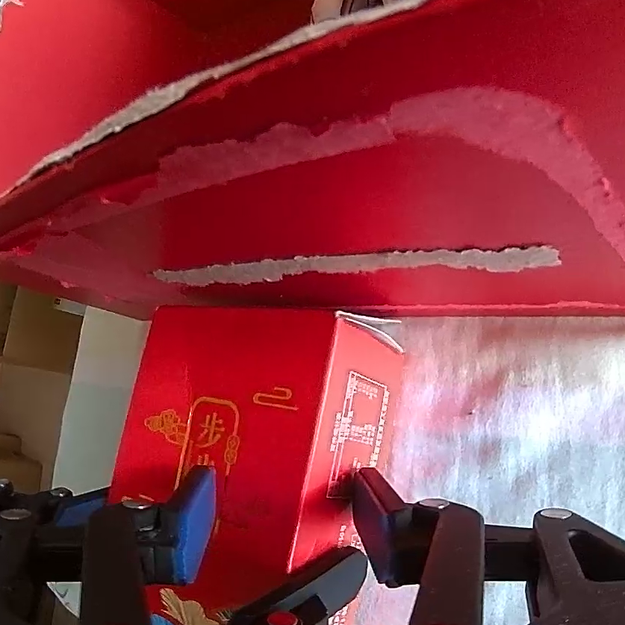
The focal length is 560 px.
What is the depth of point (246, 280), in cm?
15.3
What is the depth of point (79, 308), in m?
1.298
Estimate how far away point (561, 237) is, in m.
0.095
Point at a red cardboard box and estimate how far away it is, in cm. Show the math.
Pixel: (284, 399)
Endpoints: (225, 613), (276, 309)
Apparent span = sqrt((276 - 225)^2 + (613 - 309)^2) = 308 px
Actual span: about 8.2 cm
Distance = focal length * actual span / apparent span = 560 * 8.2 / 308 = 14.9 cm
